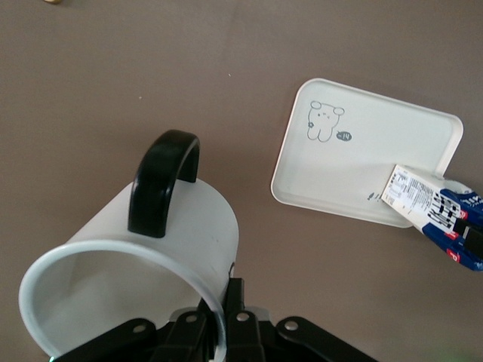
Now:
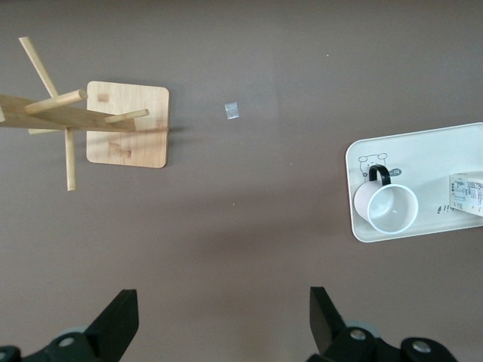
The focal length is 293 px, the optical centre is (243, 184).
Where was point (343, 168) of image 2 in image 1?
[289, 107]
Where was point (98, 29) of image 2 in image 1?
out of view
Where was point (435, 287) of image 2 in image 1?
[330, 272]
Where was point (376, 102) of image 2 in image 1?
[360, 40]
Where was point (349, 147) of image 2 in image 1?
[305, 82]
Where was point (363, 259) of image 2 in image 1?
[270, 220]
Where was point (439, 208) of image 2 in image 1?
[371, 195]
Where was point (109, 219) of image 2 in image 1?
out of view
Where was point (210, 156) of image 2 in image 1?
[126, 18]
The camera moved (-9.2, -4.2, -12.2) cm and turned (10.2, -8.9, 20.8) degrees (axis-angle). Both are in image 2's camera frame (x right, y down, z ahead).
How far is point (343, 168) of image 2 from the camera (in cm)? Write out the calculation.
Match in image 1: (289, 107)
Lens distortion: small
Without the rotation = (289, 107) rotated by (-10.2, 8.9, -20.8) degrees = (312, 139)
Shift in x = 312 - 343 = -31 px
Pixels from centre = 312 - 243 = 69 px
Depth = (focal length × move right - pixels from centre × move ahead) / shift = (293 × (-9.2) - 69 × (-12.2)) / (-31) = (-2695.6 - (-841.8)) / (-31) = -1853.8 / (-31) = 59.8 cm
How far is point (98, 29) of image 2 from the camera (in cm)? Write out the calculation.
Match in image 1: out of view, so can't triangulate
Depth ≈ 56.2 cm
